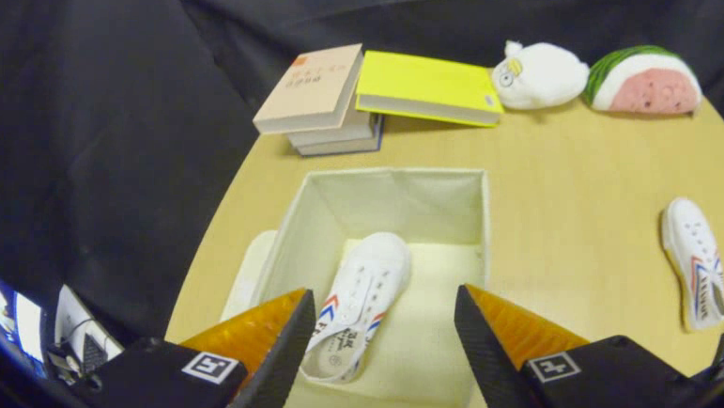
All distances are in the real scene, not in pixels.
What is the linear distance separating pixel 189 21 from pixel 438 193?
984mm

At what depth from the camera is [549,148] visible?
0.446 meters

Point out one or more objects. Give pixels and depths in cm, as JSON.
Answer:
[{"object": "table", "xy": [558, 200], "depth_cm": 38.1}, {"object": "storage box", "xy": [430, 326], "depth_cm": 32.7}]

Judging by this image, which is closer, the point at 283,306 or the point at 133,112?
the point at 283,306

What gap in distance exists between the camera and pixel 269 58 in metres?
0.806

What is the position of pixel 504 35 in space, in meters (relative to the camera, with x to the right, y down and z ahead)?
(0.358, -0.484, 0.589)

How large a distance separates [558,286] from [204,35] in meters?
1.154

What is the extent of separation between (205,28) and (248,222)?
2.487ft

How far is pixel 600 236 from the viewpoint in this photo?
0.320 metres

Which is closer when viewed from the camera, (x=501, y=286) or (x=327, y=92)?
(x=501, y=286)

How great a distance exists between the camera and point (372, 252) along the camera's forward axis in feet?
1.148

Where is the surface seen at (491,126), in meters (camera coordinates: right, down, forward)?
(0.243, -0.164, 0.516)

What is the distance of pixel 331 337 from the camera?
0.303m

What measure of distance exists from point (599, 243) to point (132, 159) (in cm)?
109.3

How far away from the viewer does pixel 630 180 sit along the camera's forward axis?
346mm

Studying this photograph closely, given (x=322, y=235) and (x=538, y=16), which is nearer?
(x=322, y=235)

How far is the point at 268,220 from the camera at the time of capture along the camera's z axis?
528 mm

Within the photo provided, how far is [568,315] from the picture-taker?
276 mm
